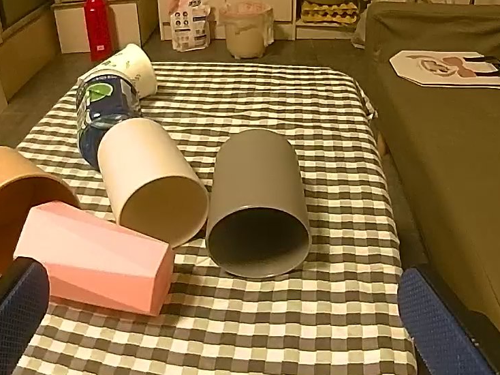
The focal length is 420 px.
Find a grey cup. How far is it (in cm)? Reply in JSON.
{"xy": [261, 203], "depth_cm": 26.4}
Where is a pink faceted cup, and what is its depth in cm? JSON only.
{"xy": [97, 261], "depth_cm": 24.3}
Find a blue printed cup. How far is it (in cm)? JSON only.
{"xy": [103, 113], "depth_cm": 37.8}
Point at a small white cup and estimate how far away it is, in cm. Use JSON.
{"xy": [134, 69], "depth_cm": 49.0}
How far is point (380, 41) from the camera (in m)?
1.17
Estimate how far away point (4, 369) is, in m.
0.07
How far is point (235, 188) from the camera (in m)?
0.28
